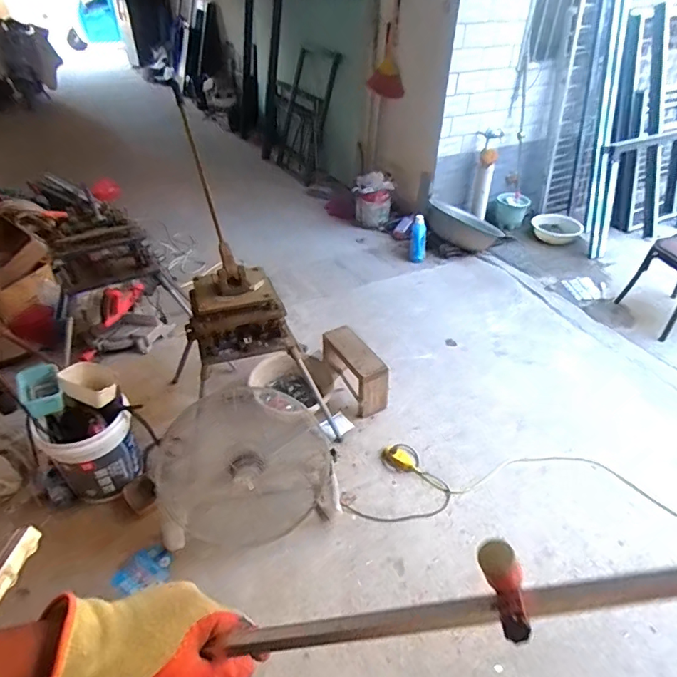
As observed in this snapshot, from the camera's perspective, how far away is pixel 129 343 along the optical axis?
2.413 m

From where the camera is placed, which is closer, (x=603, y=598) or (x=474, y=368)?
(x=603, y=598)

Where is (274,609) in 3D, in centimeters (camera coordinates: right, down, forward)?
(-20.5, 87.2, 152.2)

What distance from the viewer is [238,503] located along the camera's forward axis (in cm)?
172.6

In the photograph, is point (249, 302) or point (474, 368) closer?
point (249, 302)

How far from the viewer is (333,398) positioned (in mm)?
2204

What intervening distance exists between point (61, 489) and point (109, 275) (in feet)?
2.891

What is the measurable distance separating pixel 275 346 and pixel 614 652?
1.471 m

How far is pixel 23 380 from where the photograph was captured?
167.5 cm

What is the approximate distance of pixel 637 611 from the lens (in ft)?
5.024

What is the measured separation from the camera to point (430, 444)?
2011mm

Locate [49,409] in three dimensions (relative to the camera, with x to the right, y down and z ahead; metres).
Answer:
(-0.974, 0.239, 1.594)

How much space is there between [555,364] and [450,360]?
1.896 feet

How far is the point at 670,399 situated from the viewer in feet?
7.683

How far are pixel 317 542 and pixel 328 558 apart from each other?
0.222ft

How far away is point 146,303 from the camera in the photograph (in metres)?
2.683

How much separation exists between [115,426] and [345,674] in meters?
1.066

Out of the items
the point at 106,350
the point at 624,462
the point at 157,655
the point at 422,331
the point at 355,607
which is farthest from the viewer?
the point at 422,331

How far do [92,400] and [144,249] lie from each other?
0.710m

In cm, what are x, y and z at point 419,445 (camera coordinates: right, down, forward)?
(34.2, 45.1, 200.3)

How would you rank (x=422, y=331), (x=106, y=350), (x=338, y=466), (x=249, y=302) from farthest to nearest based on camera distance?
1. (x=422, y=331)
2. (x=106, y=350)
3. (x=338, y=466)
4. (x=249, y=302)

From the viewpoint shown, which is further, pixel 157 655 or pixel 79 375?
pixel 79 375

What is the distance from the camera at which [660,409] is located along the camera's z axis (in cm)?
230.0
